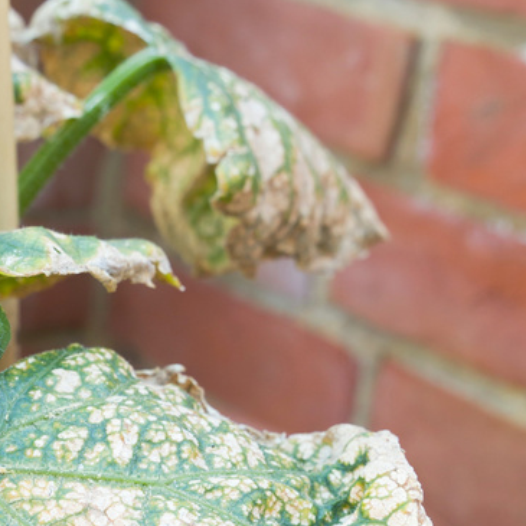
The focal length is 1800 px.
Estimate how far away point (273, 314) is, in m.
0.962
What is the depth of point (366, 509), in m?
0.491
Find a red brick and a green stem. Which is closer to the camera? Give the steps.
Red brick: pixel (290, 52), depth ≈ 88.7 cm
Green stem: pixel (87, 121), depth ≈ 58.2 cm
Comparison: 58.2 < 88.7
Closer: green stem
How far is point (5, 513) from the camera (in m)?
0.489
